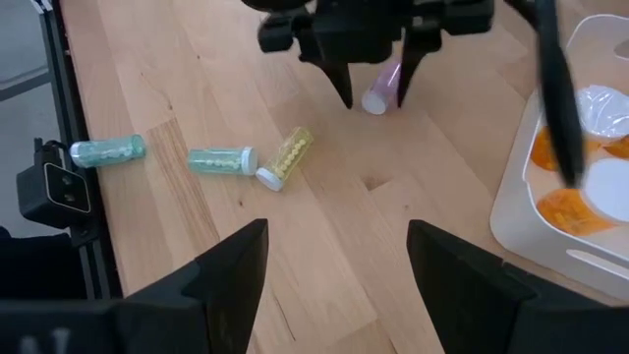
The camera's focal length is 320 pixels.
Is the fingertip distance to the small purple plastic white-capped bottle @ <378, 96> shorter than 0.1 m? no
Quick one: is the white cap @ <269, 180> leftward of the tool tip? yes
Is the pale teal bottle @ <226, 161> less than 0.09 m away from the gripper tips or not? no
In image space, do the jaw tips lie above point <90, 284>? Yes.
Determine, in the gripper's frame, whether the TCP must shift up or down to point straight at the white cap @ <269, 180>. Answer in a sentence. For pointing at the white cap @ <269, 180>, the required vertical shift in the tool frame is down.
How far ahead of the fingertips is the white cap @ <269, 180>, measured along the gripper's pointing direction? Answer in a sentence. Only counting the approach direction, the white cap @ <269, 180> is forward of the fingertip plane by 0.170 m.
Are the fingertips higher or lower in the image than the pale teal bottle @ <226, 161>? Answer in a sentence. In the image, the fingertips appear lower than the pale teal bottle @ <226, 161>.
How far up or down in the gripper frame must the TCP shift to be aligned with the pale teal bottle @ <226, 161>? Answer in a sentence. The TCP, moving up or down in the gripper's own frame to center on the pale teal bottle @ <226, 161>, needs to go 0.035 m down.
